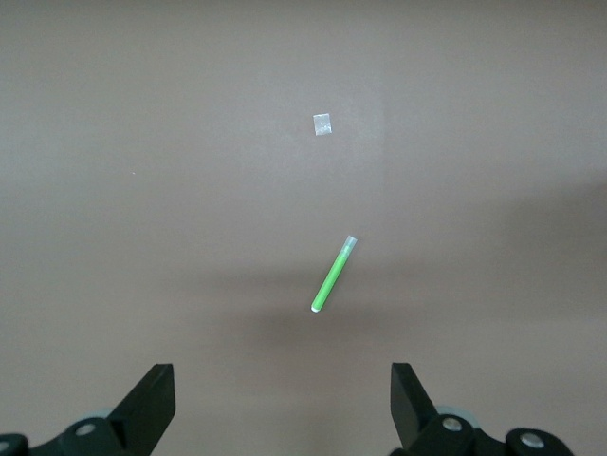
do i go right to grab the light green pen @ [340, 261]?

Yes.

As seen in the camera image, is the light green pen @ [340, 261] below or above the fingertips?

Above.

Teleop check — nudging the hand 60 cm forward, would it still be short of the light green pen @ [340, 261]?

No.

